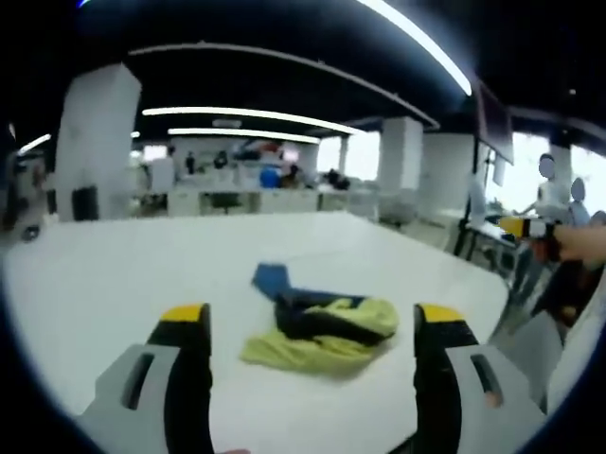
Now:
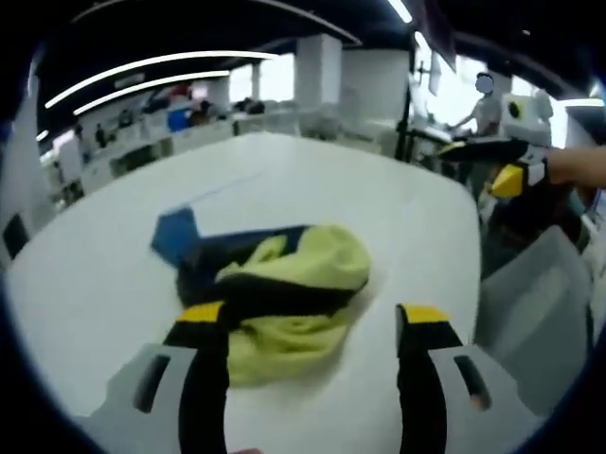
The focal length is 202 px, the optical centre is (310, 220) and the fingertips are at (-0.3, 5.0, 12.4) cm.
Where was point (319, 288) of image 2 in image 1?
[363, 328]
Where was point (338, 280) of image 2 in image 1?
[375, 327]
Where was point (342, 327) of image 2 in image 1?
[370, 354]
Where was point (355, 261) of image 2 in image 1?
[389, 320]
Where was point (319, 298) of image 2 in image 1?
[362, 334]
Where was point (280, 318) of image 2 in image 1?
[337, 338]
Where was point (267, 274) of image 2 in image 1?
[337, 315]
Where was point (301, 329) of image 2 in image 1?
[348, 347]
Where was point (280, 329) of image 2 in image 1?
[336, 344]
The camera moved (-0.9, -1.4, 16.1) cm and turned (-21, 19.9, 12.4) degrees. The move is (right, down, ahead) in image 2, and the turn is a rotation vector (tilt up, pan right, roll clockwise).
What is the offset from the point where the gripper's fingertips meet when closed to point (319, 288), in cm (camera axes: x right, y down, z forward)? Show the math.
Same point in image 1: (363, 328)
Lens distortion: too large to triangulate
Depth ≈ 17.2 cm
Right of the camera ≈ 0.8 cm
Down from the camera ≈ 6.1 cm
Offset = (right, down, depth) − fingertips = (0.8, 6.1, 17.2) − (-0.3, 5.0, 12.4) = (1.1, 1.1, 4.8) cm
Between the fingers? no
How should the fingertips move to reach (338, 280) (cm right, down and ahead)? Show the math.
Same point in image 1: (375, 327)
Lens distortion: too large to triangulate
Depth ≈ 18.0 cm
Right of the camera ≈ 2.6 cm
Down from the camera ≈ 5.5 cm
Offset = (right, down, depth) − fingertips = (2.6, 5.5, 18.0) − (-0.3, 5.0, 12.4) = (2.9, 0.5, 5.6) cm
Between the fingers? no
